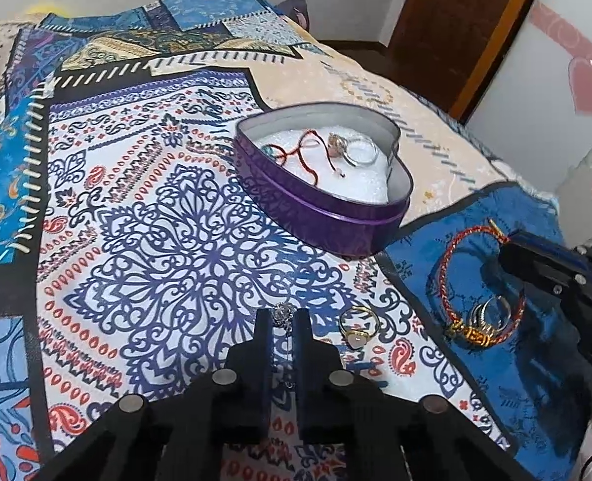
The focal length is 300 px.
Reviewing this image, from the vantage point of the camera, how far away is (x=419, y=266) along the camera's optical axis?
0.15 m

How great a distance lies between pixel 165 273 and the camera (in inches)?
5.05

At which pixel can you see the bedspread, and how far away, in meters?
[165,240], 0.139 meters

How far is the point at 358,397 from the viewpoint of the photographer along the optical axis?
0.07 metres

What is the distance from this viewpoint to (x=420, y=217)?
0.562 feet

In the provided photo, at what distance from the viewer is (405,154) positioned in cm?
20.9

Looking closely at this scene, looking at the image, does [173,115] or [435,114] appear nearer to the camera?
[173,115]

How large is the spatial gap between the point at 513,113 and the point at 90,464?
1.27 meters

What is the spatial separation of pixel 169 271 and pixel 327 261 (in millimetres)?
76

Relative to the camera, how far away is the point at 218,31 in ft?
1.54

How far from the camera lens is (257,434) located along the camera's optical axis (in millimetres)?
63

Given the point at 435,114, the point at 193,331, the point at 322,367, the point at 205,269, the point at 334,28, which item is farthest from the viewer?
the point at 334,28

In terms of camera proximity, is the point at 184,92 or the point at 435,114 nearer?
the point at 184,92

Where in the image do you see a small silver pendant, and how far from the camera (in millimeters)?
[284,313], 130 millimeters

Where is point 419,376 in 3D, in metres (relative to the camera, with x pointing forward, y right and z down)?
(0.116, 0.055, 0.059)

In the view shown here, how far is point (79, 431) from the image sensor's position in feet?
0.21

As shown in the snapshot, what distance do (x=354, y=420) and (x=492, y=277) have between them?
0.14 metres

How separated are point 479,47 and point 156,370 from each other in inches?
74.28

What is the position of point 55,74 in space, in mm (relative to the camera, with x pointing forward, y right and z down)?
(159, -193, -136)
